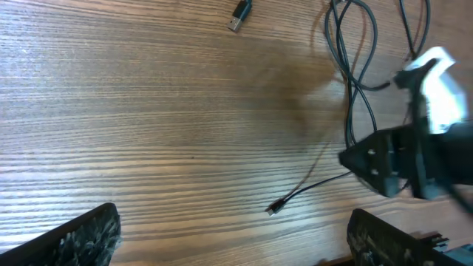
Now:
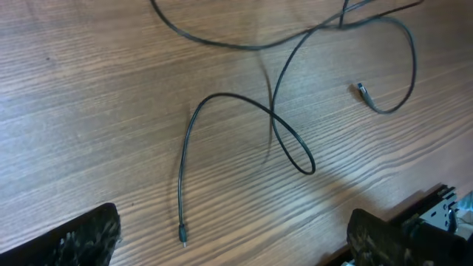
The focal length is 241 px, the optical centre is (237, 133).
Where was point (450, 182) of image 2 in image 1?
[445, 233]
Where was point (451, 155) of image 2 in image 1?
[455, 210]
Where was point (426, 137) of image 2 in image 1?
hidden
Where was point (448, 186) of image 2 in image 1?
[443, 236]
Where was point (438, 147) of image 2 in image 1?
[448, 199]
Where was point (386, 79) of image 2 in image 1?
hidden
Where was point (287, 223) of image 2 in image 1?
[306, 221]
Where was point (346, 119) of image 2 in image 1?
hidden
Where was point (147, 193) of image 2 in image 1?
[207, 151]
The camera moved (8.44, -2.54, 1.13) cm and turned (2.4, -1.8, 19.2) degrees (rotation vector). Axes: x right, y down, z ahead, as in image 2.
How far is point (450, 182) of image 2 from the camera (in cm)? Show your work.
Match in image 1: (445, 233)
Lens distortion: small
With the camera's turn undone = (445, 233) rotated by (-2.4, 1.8, -19.2) degrees = (485, 169)
Disparity in x = 485 - 450 = 35 px
Pixels from centre = 485 - 237 = 248 px
Depth = (focal length · move right - pixels from centre · move ahead) / disparity = (241 · 8.44 - 248 · 1.13) / 35 = (2034.04 - 280.24) / 35 = 1753.8 / 35 = 50.1 cm
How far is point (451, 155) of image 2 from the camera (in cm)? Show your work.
Match in image 1: (455, 210)
Lens distortion: small
With the camera's turn undone = (455, 210) rotated by (-2.4, 1.8, -19.2) degrees = (487, 143)
Disparity in x = 487 - 451 = 36 px
Pixels from centre = 487 - 237 = 250 px
Depth = (focal length · move right - pixels from centre · move ahead) / disparity = (241 · 8.44 - 250 · 1.13) / 36 = (2034.04 - 282.5) / 36 = 1751.54 / 36 = 48.7 cm
